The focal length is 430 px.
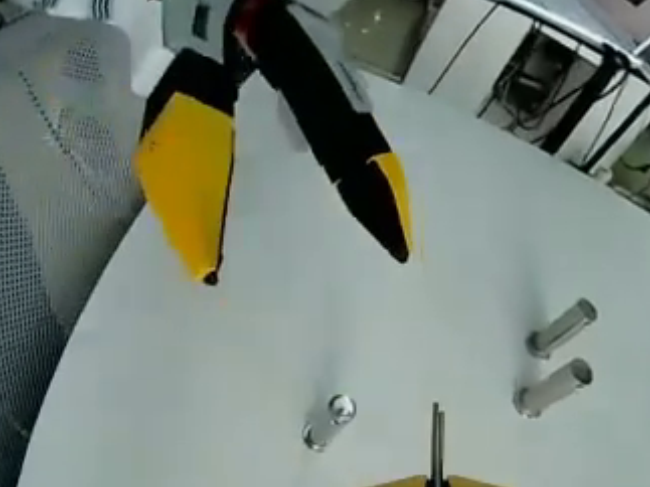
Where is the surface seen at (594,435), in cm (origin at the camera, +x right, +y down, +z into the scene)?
(21.3, 15.4, 26.8)

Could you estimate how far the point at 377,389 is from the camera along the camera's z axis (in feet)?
0.857

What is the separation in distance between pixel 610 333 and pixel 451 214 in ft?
0.660

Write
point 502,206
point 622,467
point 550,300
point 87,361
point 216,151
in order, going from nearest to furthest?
point 216,151
point 87,361
point 622,467
point 550,300
point 502,206

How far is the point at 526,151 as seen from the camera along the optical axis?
508 millimetres

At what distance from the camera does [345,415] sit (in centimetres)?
18.6

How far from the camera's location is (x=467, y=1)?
1669 mm

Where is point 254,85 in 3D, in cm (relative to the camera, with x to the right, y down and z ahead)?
(-8.2, -17.1, 44.0)

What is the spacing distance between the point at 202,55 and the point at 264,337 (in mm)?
187

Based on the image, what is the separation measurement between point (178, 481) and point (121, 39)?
30.1 cm

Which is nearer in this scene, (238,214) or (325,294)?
(325,294)

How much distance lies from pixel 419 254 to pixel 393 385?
0.392ft

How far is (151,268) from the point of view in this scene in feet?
0.916

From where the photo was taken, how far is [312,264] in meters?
0.312

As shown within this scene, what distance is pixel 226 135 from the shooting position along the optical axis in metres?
0.111

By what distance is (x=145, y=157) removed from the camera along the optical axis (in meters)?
0.098

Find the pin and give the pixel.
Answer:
[327,423]

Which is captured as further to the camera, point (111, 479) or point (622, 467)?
point (622, 467)
